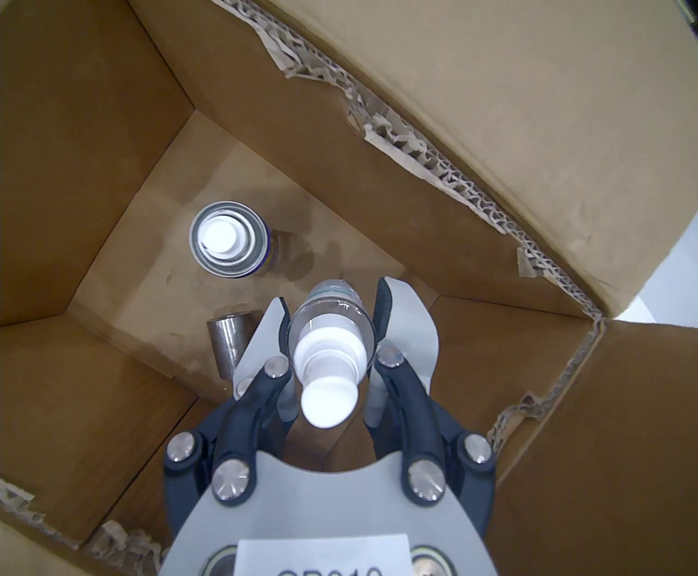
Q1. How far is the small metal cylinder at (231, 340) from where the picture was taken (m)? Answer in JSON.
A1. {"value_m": 0.216}

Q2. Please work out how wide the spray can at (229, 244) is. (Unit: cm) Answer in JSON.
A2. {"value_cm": 4.5}

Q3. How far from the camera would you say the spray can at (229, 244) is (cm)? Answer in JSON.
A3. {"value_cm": 13.8}

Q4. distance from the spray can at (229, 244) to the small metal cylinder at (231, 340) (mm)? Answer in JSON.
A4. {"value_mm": 107}

